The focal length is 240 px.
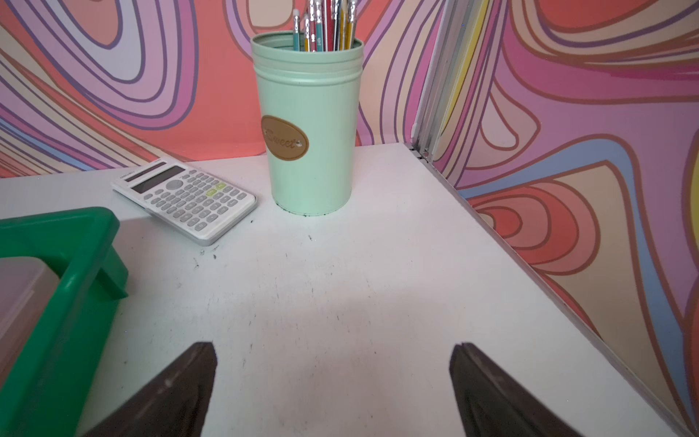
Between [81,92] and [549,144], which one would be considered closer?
[549,144]

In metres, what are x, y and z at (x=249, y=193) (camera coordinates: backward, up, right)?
(-0.317, 0.030, -0.117)

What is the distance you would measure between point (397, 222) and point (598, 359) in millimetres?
207

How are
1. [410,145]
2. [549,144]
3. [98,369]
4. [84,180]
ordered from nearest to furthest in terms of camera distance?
[98,369] → [549,144] → [84,180] → [410,145]

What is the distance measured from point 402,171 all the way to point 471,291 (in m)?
0.215

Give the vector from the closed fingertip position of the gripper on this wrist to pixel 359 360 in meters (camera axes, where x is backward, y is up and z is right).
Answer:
(-0.093, -0.051, 0.014)

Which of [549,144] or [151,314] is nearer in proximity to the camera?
[151,314]

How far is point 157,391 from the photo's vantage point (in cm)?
7.0

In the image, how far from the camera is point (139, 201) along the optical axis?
10.93 inches

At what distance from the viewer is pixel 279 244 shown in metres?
0.263

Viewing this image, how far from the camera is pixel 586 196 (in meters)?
0.236

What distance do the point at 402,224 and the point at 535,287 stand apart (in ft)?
0.492

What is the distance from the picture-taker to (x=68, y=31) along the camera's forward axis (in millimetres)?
284

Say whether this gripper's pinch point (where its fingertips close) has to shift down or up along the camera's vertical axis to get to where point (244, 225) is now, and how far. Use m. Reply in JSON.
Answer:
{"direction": "up", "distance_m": 0.043}

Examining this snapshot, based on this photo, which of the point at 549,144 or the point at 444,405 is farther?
the point at 549,144

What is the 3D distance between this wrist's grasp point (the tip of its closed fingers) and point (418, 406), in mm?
116

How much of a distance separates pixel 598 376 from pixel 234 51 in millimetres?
504

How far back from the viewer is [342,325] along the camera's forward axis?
0.678 ft

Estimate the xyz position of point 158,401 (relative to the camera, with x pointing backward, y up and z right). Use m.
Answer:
(-0.066, -0.046, -0.049)

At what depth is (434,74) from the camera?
0.410m

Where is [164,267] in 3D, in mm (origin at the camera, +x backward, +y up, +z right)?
(-232, -43, -167)

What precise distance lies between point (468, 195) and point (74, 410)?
44.9cm

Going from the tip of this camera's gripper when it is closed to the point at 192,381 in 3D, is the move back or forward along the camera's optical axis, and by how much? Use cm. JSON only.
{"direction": "back", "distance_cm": 2.1}

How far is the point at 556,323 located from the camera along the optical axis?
0.227m

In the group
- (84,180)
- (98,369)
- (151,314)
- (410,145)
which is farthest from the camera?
(410,145)

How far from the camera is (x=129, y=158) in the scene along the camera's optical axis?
37.3 centimetres

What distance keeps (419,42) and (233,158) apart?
1.112 feet
